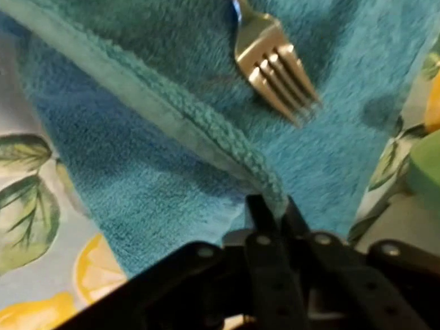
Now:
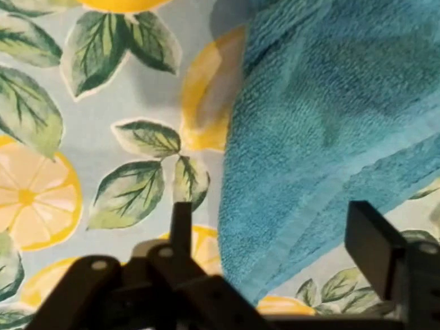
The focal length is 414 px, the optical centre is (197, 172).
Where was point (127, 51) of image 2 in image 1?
out of view
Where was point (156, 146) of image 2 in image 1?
[23, 159]
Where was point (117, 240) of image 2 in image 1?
[37, 274]
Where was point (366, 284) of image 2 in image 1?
hidden
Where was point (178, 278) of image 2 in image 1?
on the gripper
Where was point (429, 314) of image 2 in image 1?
on the gripper
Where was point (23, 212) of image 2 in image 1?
out of view
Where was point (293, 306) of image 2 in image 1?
hidden
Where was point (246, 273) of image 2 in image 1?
hidden
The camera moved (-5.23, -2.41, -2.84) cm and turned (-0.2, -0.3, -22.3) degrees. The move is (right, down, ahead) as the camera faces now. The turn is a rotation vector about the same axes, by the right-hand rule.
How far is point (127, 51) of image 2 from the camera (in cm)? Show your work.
Same point in image 1: out of view, so can't triangulate
Depth by eye ~ 20.5 cm
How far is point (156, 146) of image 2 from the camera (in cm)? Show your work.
Same point in image 1: (23, 159)
Lens distortion: small
With the camera's turn undone = (23, 159) rotated by (0.2, 0.3, 22.3) degrees = (44, 93)
Parallax in x = 44 - 156 = -112 px
Pixels from centre = 44 - 197 = -153 px
Depth = (focal length * move right - pixels from centre * move ahead) / parallax = (414 * (-5.23) - (-153) * (-2.84)) / (-112) = (-2165.22 - 434.52) / (-112) = -2599.74 / (-112) = 23.2 cm
